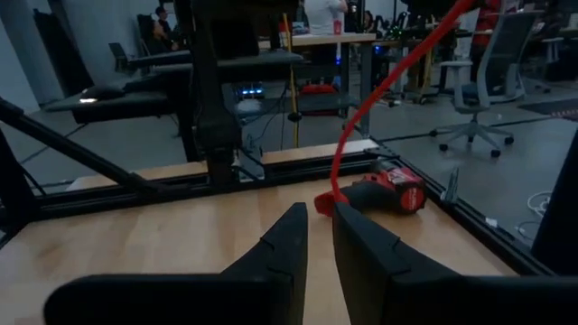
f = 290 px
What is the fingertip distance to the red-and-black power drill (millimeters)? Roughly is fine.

Roughly 387 mm.

